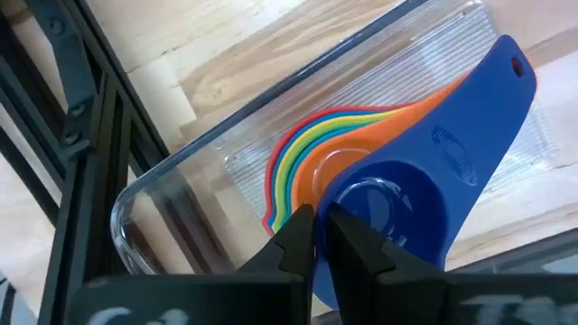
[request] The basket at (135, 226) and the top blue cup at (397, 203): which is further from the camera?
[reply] Probably the basket.
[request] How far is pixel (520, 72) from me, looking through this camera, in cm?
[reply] About 12.7 centimetres from the camera.
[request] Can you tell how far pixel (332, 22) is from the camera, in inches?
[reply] That's 7.4 inches.
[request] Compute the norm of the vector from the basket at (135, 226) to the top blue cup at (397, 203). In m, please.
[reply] 0.196 metres or so.
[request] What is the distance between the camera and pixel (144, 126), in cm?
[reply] It's 20.1 centimetres away.
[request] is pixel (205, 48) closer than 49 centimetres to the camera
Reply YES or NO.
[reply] YES
